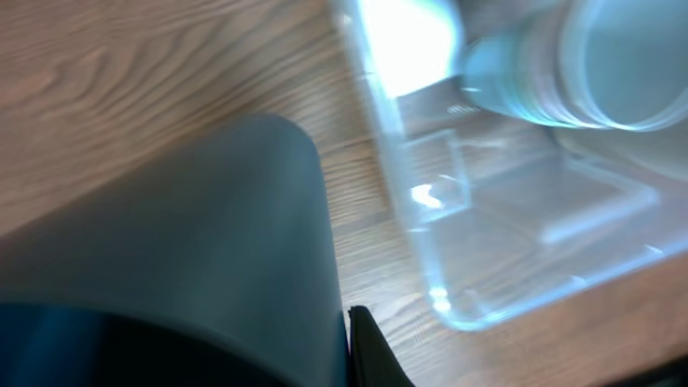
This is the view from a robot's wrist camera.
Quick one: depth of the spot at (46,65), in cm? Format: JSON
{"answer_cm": 25.7}
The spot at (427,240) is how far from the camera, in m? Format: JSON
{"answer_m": 0.334}
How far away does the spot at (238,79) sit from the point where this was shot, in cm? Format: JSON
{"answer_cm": 27.7}
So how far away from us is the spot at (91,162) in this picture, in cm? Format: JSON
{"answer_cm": 27.8}
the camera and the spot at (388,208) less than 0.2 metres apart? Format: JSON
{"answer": false}
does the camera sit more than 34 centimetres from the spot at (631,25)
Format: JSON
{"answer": false}
